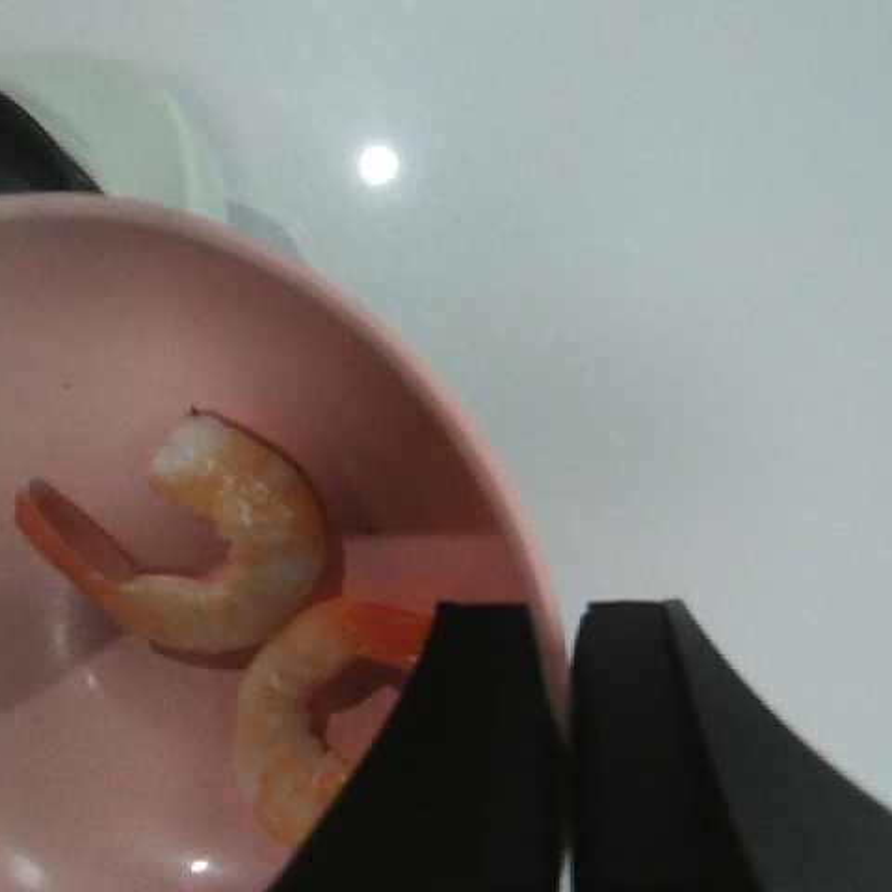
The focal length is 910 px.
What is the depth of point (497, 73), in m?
0.355
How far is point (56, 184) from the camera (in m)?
0.286
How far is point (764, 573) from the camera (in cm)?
31.1
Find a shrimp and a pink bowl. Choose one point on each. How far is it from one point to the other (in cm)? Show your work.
Shrimp: at (287, 772), depth ≈ 16.5 cm
Pink bowl: at (110, 314), depth ≈ 14.4 cm
Difference across the image ≈ 8.2 cm
Depth difference = 16.5 − 14.4 = 2.1 cm
Distance = √(difference across the image² + depth difference²) = √(8.2² + 2.1²) = 8.5 cm
